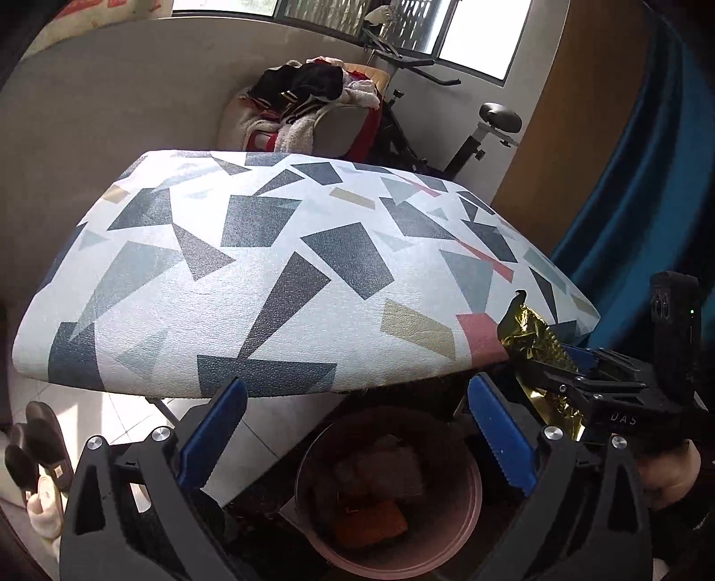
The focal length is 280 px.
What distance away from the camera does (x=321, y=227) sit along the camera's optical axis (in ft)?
1.23

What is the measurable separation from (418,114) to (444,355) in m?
1.52

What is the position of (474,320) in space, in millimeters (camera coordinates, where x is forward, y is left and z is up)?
(313, -145, -28)

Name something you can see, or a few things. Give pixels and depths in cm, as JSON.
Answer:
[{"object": "exercise bike", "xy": [500, 118], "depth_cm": 84.6}, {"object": "wrapper", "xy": [532, 340], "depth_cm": 17.4}, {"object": "geometric-pattern cloth", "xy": [285, 268], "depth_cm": 29.6}, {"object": "pink bin", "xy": [389, 492], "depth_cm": 40.4}]

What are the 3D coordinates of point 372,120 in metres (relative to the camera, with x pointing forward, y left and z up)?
(0.975, -0.068, 0.737)

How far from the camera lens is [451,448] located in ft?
1.16

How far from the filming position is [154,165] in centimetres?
41.1

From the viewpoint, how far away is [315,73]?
0.76 metres

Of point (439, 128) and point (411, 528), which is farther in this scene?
point (439, 128)

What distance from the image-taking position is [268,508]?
18.20 inches

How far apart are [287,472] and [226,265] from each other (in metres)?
0.52

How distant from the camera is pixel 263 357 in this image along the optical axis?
0.21m

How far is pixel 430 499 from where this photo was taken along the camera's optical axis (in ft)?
1.21

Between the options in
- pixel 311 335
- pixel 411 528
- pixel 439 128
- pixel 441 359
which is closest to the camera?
pixel 311 335

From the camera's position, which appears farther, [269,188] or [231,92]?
[231,92]

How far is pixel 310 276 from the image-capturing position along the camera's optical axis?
0.973 feet

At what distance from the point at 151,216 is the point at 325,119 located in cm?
73.9

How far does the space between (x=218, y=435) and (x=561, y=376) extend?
0.655 feet
